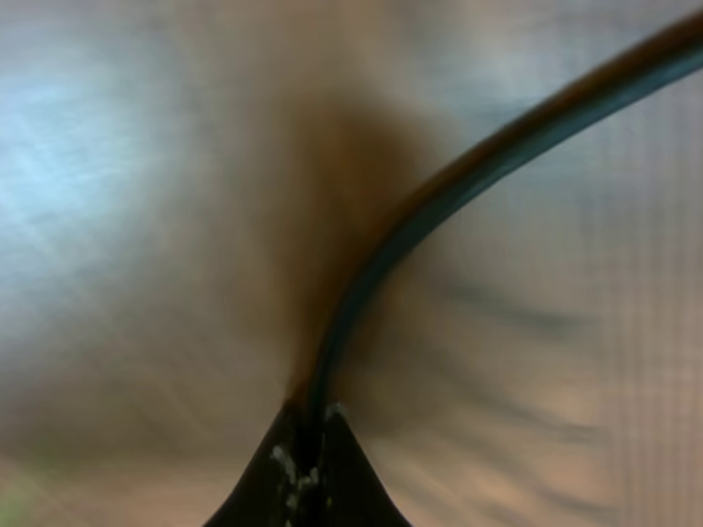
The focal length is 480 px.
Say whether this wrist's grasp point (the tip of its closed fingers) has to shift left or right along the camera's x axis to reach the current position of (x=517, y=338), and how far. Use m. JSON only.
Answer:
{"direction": "right", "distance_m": 0.037}

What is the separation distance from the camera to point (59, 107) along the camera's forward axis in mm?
61

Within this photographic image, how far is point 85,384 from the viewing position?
0.09 metres

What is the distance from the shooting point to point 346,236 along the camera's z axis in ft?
0.24

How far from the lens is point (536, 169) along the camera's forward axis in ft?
0.23

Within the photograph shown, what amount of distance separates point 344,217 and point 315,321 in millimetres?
20

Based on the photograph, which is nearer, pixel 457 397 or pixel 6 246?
pixel 6 246

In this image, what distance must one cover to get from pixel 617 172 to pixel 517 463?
0.213 feet

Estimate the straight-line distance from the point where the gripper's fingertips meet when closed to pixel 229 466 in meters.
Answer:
0.02

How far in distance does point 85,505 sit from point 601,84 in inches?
5.11

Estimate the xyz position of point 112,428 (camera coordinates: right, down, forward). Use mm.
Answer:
(-48, 33, 92)

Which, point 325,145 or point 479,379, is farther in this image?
point 479,379

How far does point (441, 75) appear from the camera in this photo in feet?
0.20

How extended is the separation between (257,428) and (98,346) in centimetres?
3.4

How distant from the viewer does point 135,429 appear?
93 millimetres

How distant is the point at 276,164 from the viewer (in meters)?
0.07

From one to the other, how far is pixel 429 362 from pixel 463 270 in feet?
0.07

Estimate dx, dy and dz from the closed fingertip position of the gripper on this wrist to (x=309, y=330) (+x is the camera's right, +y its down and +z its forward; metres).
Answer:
(0.000, -0.022, -0.012)

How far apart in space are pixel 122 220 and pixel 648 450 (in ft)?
0.37

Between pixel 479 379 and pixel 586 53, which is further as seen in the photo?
pixel 479 379

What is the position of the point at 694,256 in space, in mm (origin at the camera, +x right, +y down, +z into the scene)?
(54, -1, 79)

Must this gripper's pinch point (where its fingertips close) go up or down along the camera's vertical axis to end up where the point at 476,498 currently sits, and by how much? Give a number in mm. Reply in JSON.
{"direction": "down", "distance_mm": 19}

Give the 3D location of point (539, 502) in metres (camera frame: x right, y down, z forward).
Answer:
(0.043, 0.055, 0.112)

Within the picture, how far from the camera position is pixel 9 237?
0.07 metres

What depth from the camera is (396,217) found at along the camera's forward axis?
0.07 metres
